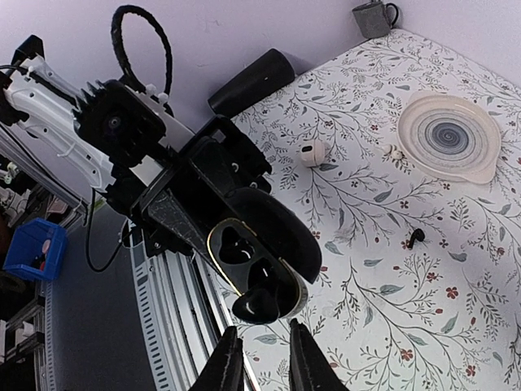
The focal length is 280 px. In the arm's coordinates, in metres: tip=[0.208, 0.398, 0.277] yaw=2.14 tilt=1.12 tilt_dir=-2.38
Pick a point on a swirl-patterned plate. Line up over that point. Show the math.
Swirl-patterned plate: pixel (451, 138)
Where the gripper would land: (346, 356)
Gap right in the picture ≈ 0.238 m
Gap up in the picture ≈ 0.279 m
Picture right, in the arm's axes = (cos(yaw), sin(yaw)) = (cos(2.14), sin(2.14)) = (-0.539, 0.842)
Picture up, in the arm's axes = (-sin(yaw), cos(yaw)) = (-0.842, -0.539)
Move = gap right × picture right + gap up × picture up = 0.238 × (-0.539, 0.842) + 0.279 × (-0.842, -0.539) = (-0.363, 0.050) m
New position = tip + move = (0.208, 0.398) + (-0.363, 0.050) = (-0.155, 0.448) m
Length of the move = √((-0.363)² + 0.050²) = 0.366 m
Already lined up (within 0.02 m)? 0.366 ≥ 0.02, so no
